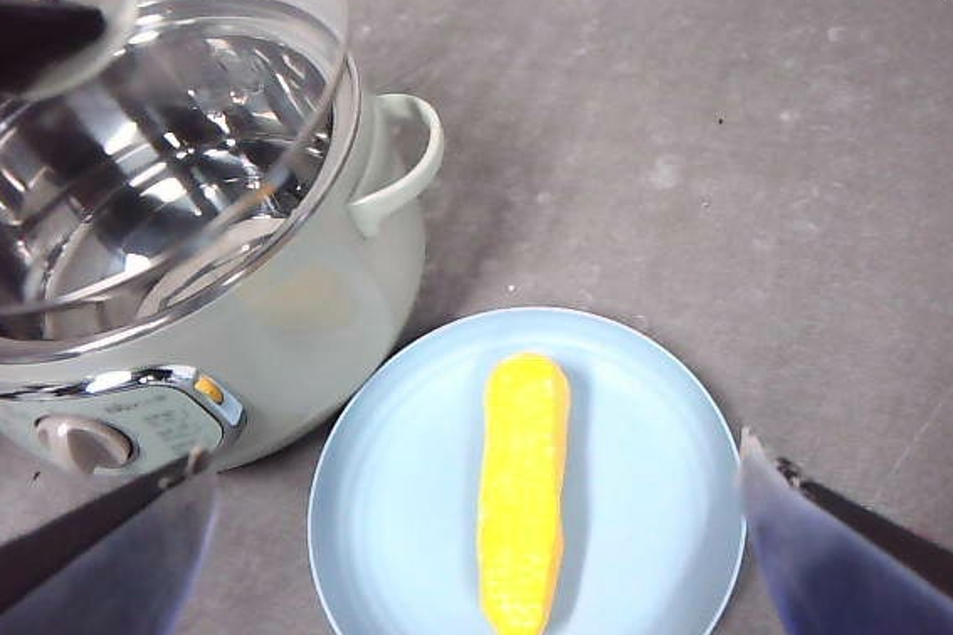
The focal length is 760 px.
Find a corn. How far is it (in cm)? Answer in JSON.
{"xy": [525, 496], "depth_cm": 33.2}
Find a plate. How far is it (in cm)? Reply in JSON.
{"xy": [656, 429], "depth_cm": 37.2}
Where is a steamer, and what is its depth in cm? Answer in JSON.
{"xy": [338, 309], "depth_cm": 35.3}
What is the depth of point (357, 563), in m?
0.36
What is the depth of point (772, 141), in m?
0.47
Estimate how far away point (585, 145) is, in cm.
49.8
